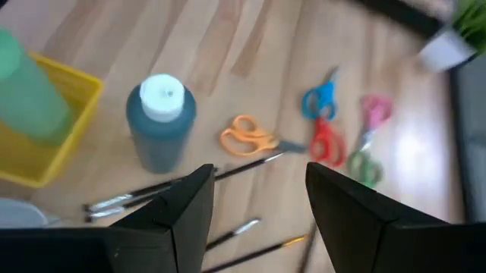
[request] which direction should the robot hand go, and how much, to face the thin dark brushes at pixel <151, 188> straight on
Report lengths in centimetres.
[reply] 11.5 centimeters left and 9.8 centimeters down to line up with the thin dark brushes at pixel <151, 188>.
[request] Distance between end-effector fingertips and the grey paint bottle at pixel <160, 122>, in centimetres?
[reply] Close to 9.2 centimeters.
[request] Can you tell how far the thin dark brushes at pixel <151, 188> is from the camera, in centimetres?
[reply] About 28.1 centimeters.
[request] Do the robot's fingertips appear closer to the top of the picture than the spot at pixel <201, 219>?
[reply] Yes.
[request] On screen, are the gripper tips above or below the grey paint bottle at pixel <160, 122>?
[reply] In the photo, the gripper tips are below the grey paint bottle at pixel <160, 122>.
